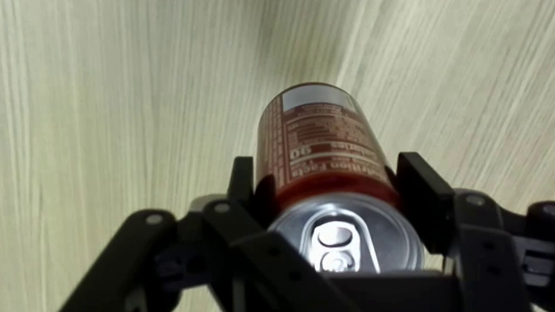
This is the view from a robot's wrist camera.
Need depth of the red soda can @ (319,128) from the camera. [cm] 16.7cm.
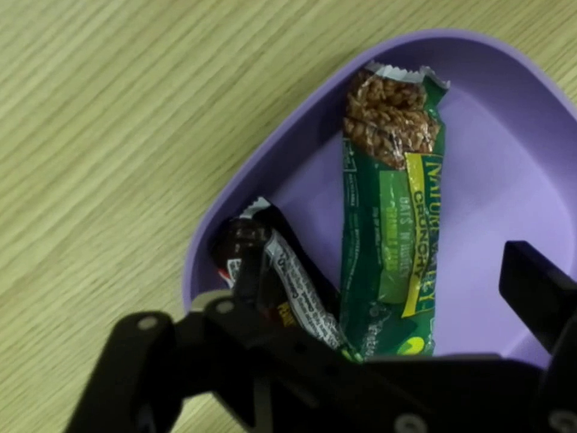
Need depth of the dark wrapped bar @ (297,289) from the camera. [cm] 18.2cm.
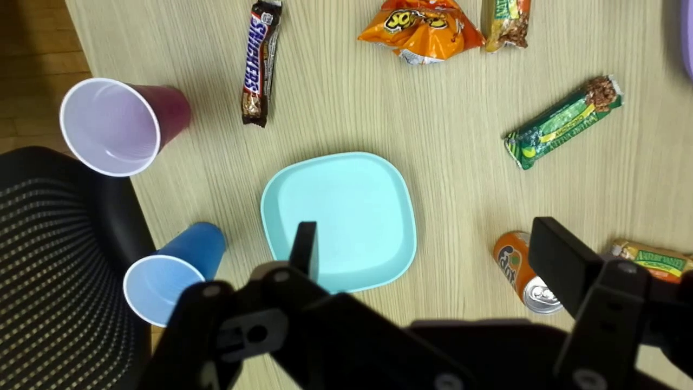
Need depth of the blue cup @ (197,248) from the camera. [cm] 45.2cm.
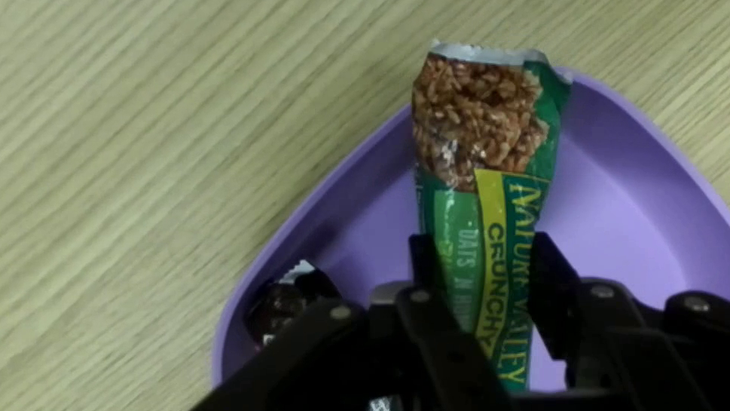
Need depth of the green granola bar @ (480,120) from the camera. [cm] 15.2cm.
